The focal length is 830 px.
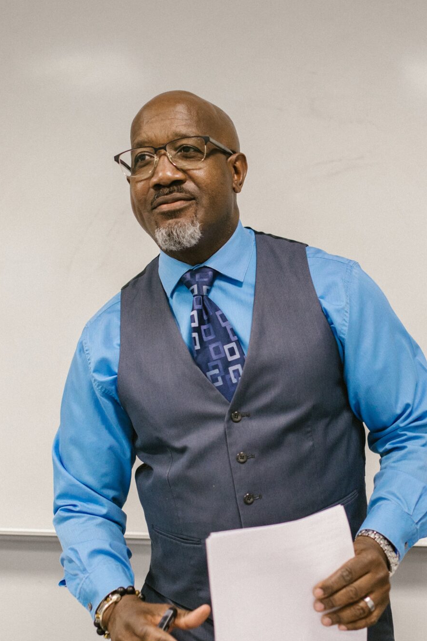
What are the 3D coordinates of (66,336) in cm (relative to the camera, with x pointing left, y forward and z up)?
(38, 218, -4)

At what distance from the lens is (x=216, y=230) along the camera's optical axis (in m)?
1.55

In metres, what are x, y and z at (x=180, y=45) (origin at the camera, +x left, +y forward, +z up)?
(0.08, 2.16, 0.70)

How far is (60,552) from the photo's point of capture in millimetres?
2249

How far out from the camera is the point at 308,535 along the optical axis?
1081 millimetres

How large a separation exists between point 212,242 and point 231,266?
0.19 ft

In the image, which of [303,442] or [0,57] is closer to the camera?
[303,442]

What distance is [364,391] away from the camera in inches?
58.3

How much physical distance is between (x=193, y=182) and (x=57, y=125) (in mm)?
809

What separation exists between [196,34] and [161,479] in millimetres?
1212

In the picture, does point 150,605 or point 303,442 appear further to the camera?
point 303,442

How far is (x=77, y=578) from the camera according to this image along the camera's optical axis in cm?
140

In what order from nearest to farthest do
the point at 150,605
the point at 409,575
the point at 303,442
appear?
the point at 150,605
the point at 303,442
the point at 409,575

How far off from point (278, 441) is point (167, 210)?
0.46 meters

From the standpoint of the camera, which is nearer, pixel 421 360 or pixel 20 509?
pixel 421 360

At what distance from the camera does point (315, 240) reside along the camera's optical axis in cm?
207

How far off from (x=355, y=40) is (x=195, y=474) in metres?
1.22

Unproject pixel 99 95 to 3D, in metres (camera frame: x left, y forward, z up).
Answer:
(0.29, 2.18, 0.58)

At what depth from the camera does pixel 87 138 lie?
2.18 metres

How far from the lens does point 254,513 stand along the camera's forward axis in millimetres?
1391

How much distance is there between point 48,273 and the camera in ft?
7.19

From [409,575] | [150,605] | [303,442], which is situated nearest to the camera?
[150,605]

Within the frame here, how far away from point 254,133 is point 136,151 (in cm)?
60
